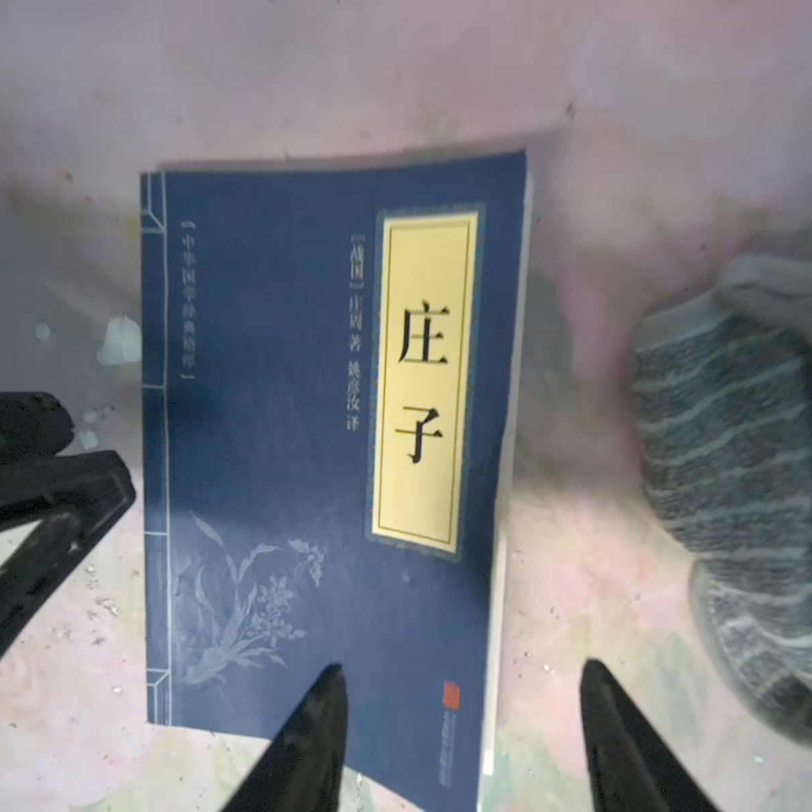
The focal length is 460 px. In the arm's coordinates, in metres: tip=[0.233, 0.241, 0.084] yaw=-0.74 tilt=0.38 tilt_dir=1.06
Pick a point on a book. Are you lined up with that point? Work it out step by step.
Book: at (331, 285)
Going straight down, the gripper lands at: (475, 581)
Gap right in the image ≈ -0.047 m
Gap up in the image ≈ 0.083 m
Image right, in the arm's axes = (cos(yaw), sin(yaw)) = (cos(-0.74), sin(-0.74)) = (0.738, -0.674)
Image up, in the arm's axes = (-sin(yaw), cos(yaw)) = (0.674, 0.738)
Move = gap right × image right + gap up × image up = -0.047 × (0.738, -0.674) + 0.083 × (0.674, 0.738) = (0.021, 0.093) m
Target = tip + move = (0.233, 0.241) + (0.021, 0.093) = (0.254, 0.334) m
Distance to move = √(0.021² + 0.093²) = 0.095 m
Lined up (within 0.02 m)? 0.095 ≥ 0.02, so no
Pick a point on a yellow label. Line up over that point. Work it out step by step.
Yellow label: at (426, 302)
Going straight down, the gripper lands at: (475, 581)
Gap right in the image ≈ -0.016 m
Gap up in the image ≈ 0.076 m
Image right, in the arm's axes = (cos(yaw), sin(yaw)) = (cos(-0.74), sin(-0.74)) = (0.738, -0.674)
Image up, in the arm's axes = (-sin(yaw), cos(yaw)) = (0.674, 0.738)
Move = gap right × image right + gap up × image up = -0.016 × (0.738, -0.674) + 0.076 × (0.674, 0.738) = (0.039, 0.067) m
Target = tip + move = (0.233, 0.241) + (0.039, 0.067) = (0.272, 0.308) m
Distance to move = √(0.039² + 0.067²) = 0.078 m
Already lined up (within 0.02 m)? 0.078 ≥ 0.02, so no
